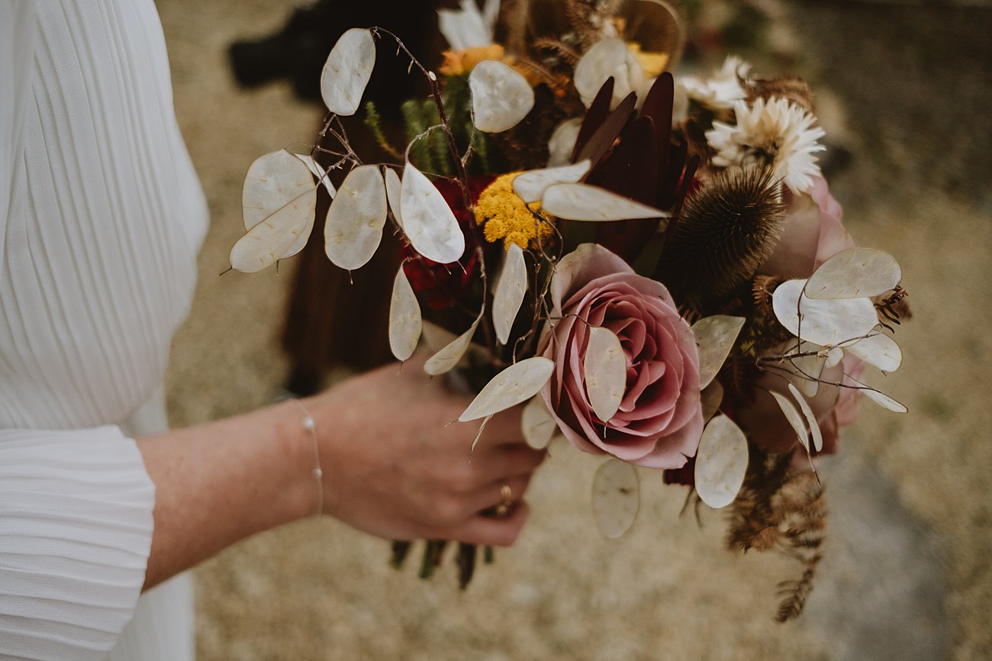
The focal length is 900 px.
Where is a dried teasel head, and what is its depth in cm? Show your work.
Location: (723, 236)
Edge pixels: (677, 300), (771, 170)
Size in the image = sqrt((771 - 677)^2 + (300 - 170)^2) = 160 px
Actual size: about 6.6 cm
Distance = focal length * actual size / size in the image = 900 * 6.6 / 160 = 37.1 cm
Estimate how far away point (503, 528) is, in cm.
48.7
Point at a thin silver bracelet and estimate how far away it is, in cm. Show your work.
Location: (317, 456)
Edge pixels: (297, 399), (323, 513)
Size in the image = sqrt((323 - 297)^2 + (513 - 399)^2) = 117 px
Actual size: about 5.7 cm
Distance = focal length * actual size / size in the image = 900 * 5.7 / 117 = 43.8 cm
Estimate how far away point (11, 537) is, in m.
0.351
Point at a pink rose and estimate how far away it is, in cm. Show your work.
Location: (648, 356)
Edge pixels: (578, 247), (664, 468)
Size in the image = sqrt((664 - 578)^2 + (468 - 247)^2) = 237 px
Actual size: about 9.1 cm
Distance = focal length * actual size / size in the image = 900 * 9.1 / 237 = 34.6 cm
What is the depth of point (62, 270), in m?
0.380
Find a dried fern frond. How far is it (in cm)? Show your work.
Location: (781, 522)
Edge pixels: (764, 453), (800, 611)
Size in the image = sqrt((800 - 764)^2 + (611 - 453)^2) = 162 px
Actual size: about 7.5 cm
Distance = focal length * actual size / size in the image = 900 * 7.5 / 162 = 41.7 cm
